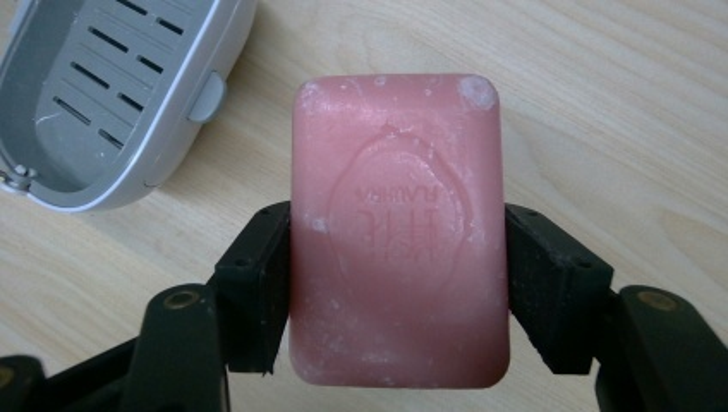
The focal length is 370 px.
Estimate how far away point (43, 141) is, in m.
0.154
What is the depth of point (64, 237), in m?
0.189
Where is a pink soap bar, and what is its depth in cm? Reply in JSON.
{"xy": [400, 289], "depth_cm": 8.4}
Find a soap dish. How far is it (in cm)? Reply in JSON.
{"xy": [117, 64], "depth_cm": 15.0}
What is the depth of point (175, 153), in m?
0.143
